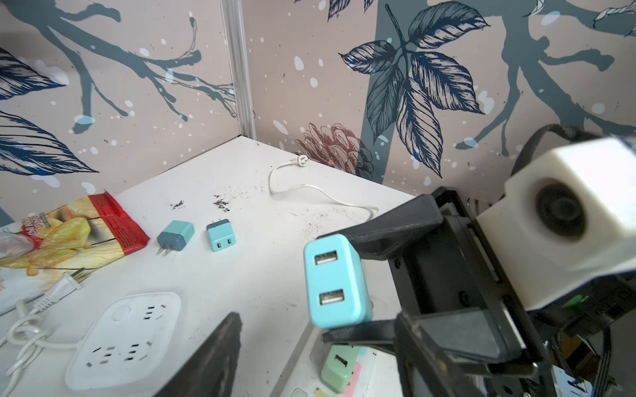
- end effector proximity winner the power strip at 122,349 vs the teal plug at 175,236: the power strip
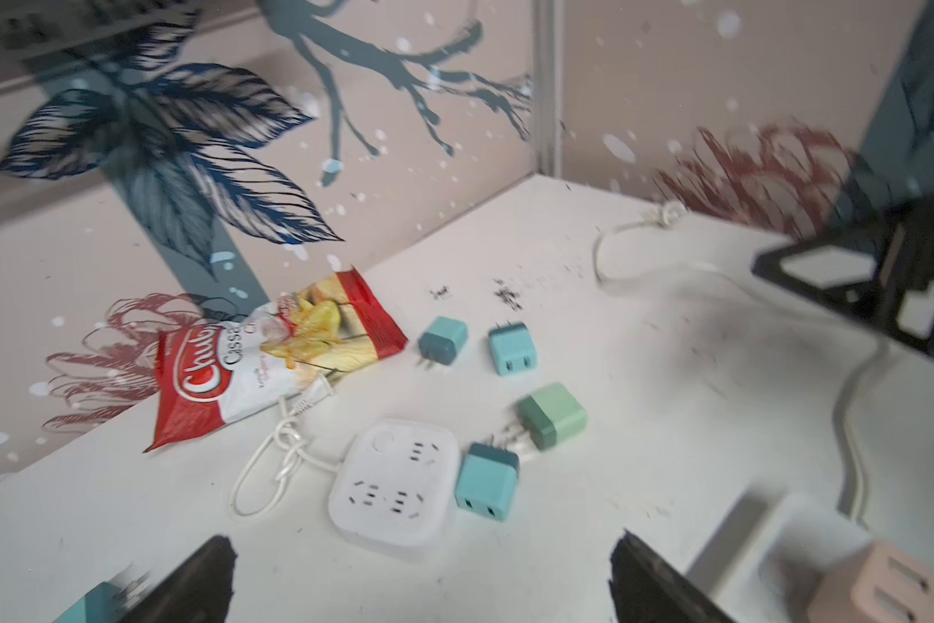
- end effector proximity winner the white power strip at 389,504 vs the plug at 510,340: the white power strip
